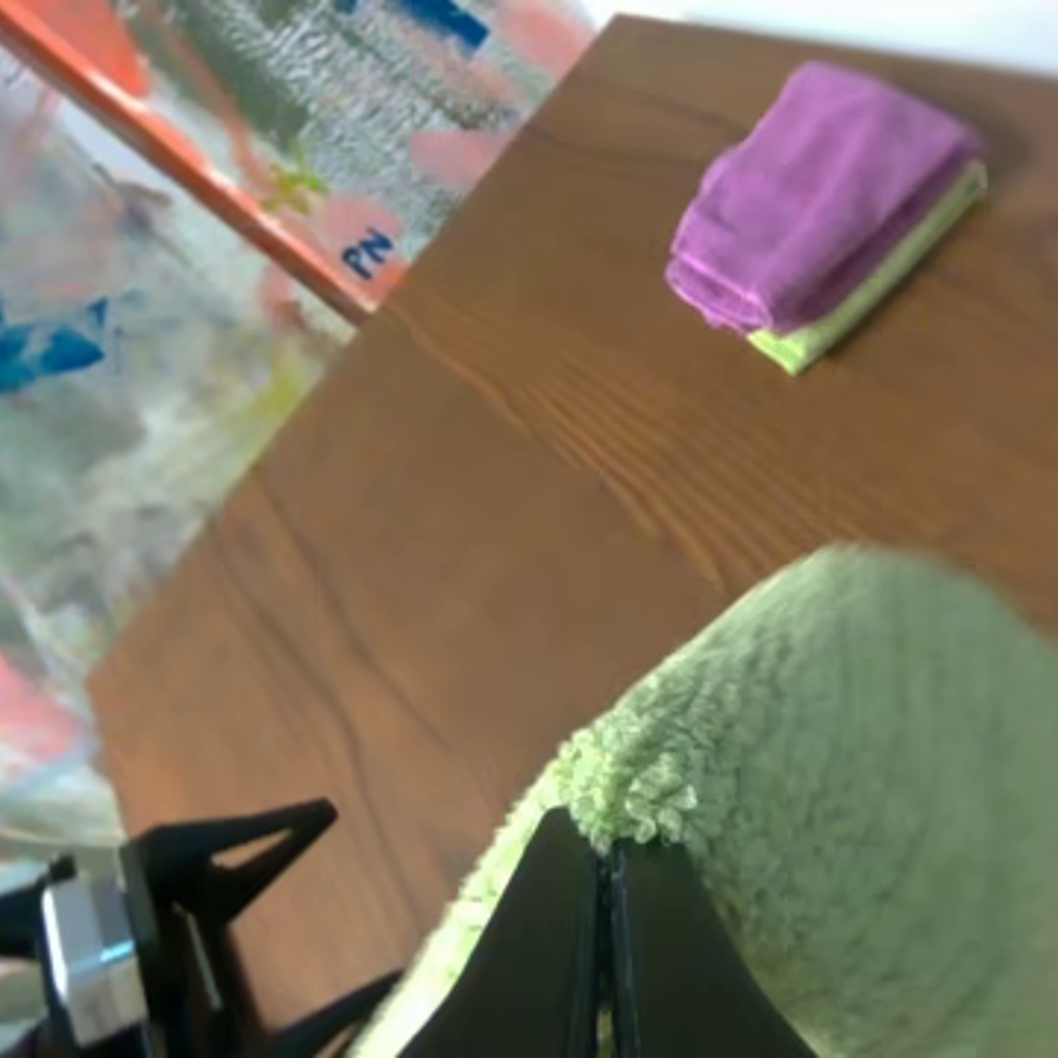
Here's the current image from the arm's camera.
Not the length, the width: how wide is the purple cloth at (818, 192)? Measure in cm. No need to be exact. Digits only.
16

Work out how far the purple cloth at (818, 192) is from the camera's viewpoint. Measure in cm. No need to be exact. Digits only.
51

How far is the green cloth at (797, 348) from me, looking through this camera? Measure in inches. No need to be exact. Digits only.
21

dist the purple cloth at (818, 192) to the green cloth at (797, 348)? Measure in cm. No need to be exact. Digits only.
8

